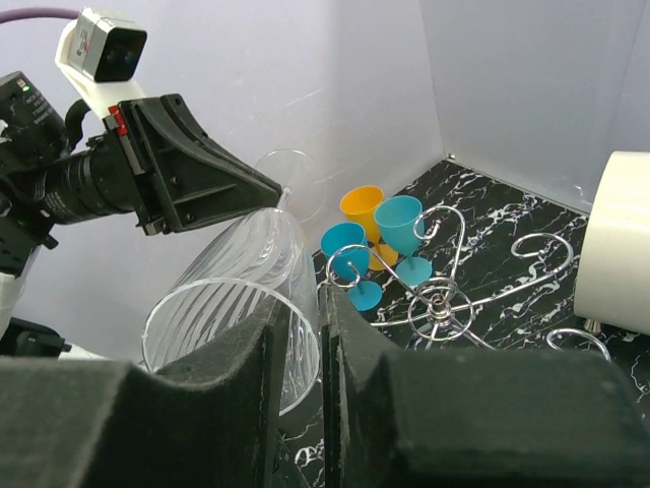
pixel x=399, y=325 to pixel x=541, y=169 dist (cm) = 45.3
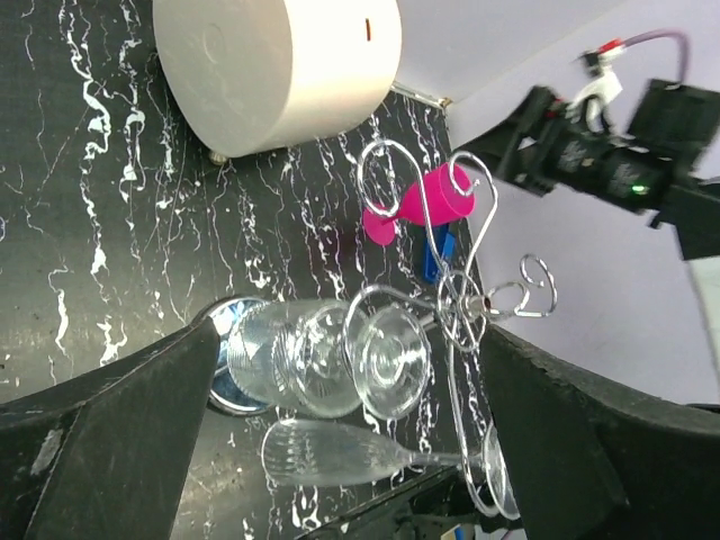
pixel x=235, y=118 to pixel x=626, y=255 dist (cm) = 69.3
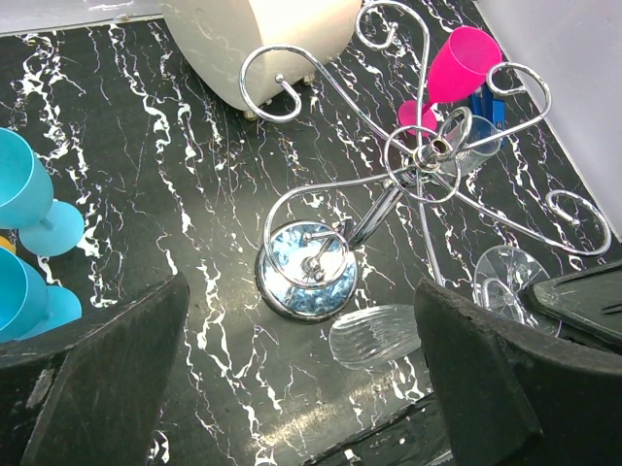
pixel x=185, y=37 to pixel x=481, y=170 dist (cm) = 53.1
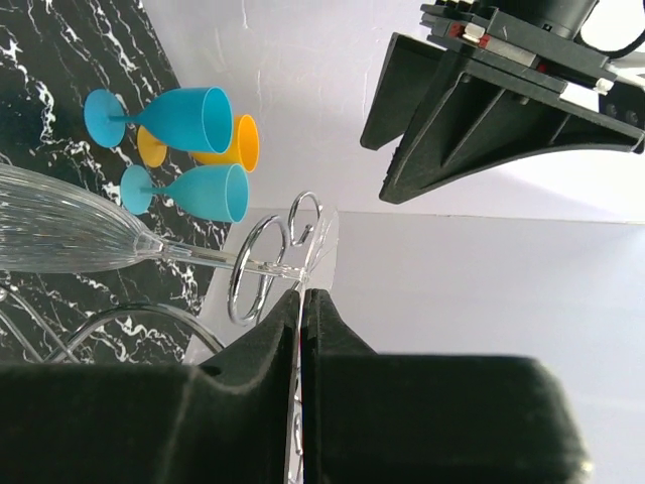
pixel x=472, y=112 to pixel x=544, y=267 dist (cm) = 76.6
